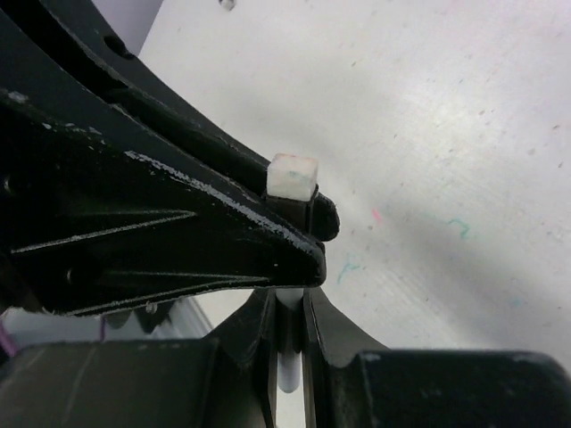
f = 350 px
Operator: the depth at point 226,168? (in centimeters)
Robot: 9.4
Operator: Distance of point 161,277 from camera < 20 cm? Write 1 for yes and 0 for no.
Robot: 1
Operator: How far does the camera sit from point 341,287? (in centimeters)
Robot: 28.4
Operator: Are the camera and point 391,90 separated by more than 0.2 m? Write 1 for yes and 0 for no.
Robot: 1
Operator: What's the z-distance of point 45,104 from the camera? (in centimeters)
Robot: 7.1
